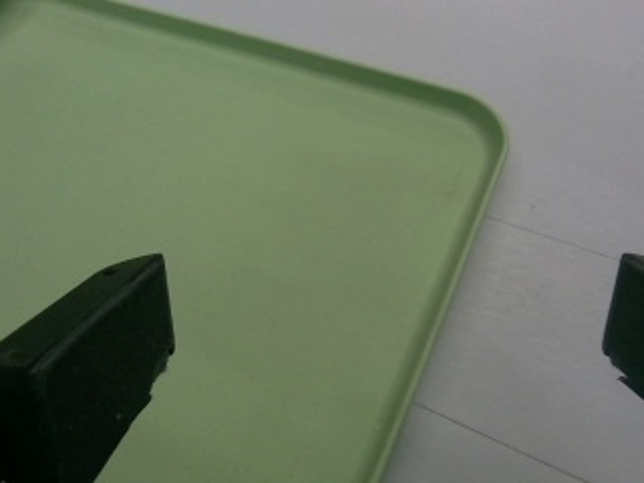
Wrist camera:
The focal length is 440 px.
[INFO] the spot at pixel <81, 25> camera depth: 11.9 inches
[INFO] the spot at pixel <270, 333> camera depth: 7.4 inches
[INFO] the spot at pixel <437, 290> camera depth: 7.5 inches
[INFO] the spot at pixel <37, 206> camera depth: 9.1 inches
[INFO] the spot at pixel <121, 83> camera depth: 10.7 inches
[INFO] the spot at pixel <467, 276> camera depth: 7.6 inches
